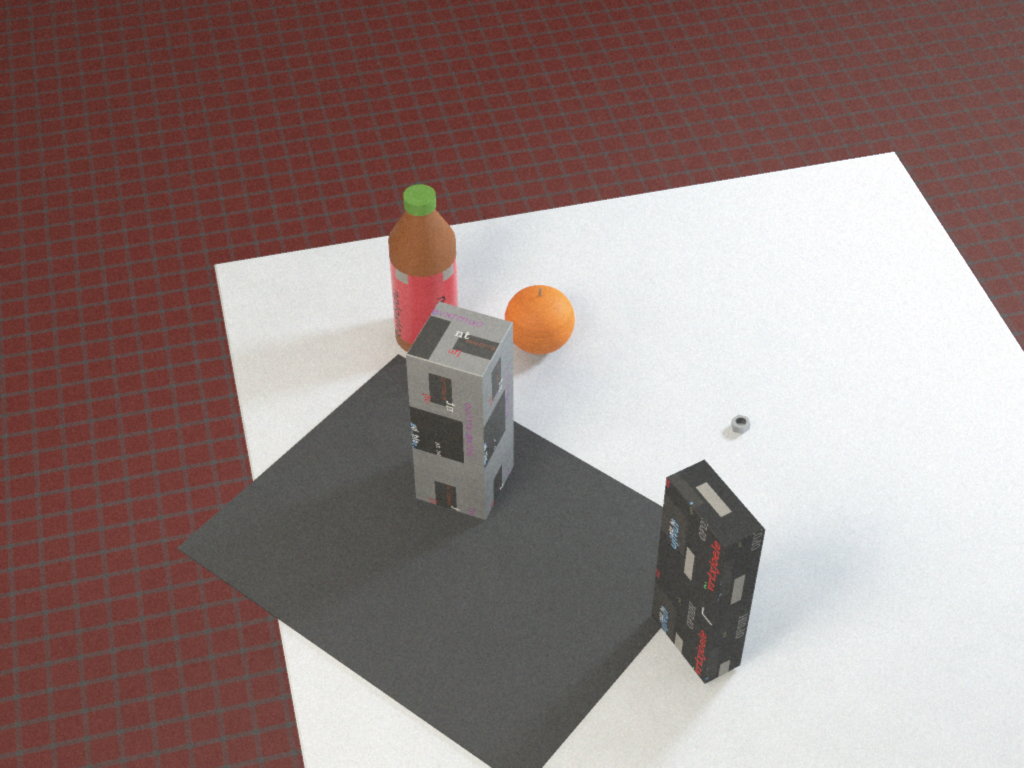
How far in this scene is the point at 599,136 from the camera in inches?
119.24

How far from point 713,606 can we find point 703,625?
0.04 metres

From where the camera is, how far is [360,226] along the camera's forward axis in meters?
2.86

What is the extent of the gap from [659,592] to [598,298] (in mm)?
407

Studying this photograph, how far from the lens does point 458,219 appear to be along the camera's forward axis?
286.9cm

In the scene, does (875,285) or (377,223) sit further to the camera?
(377,223)

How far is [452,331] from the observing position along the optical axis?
4.448 feet

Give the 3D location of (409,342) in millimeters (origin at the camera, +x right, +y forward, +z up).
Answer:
(-102, 1596, 41)

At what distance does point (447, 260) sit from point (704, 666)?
458 mm

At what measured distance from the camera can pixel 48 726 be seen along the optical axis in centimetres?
216.8

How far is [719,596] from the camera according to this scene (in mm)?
1251

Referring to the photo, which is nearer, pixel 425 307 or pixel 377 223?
pixel 425 307

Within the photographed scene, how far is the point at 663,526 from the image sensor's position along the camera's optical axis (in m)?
1.29

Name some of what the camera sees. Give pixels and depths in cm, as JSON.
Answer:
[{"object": "bottle", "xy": [420, 264], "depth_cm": 151.3}]

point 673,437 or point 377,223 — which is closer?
point 673,437

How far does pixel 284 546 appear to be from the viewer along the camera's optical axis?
56.74 inches

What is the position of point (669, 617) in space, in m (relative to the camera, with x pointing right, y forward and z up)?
(0.133, 1.355, -0.197)

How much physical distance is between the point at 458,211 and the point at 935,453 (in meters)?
1.50
